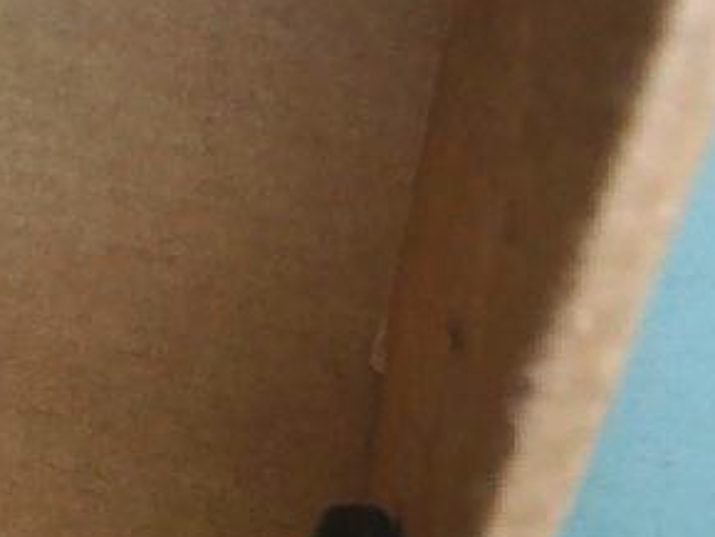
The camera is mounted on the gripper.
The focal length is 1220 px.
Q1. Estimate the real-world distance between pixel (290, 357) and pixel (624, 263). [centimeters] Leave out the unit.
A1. 11.8

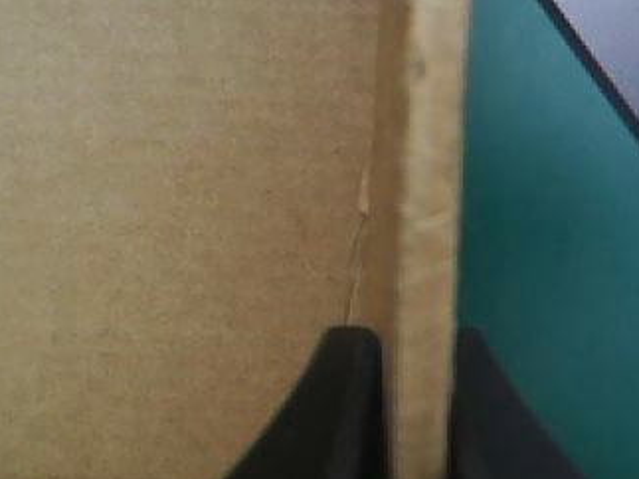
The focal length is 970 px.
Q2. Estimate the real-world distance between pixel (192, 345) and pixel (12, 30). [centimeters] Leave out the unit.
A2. 6.8

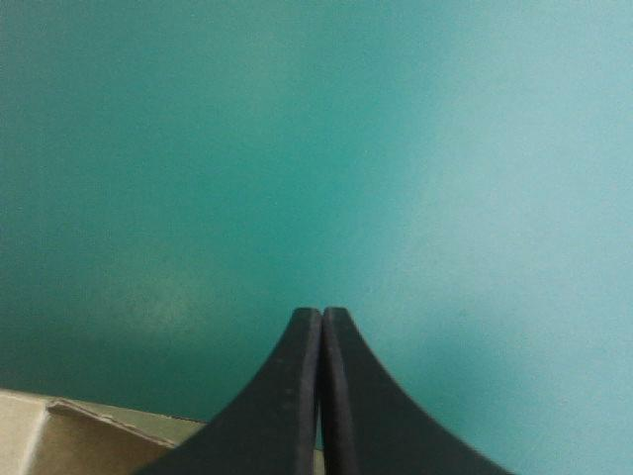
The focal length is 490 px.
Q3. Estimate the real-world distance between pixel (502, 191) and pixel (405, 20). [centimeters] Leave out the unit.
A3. 12.4

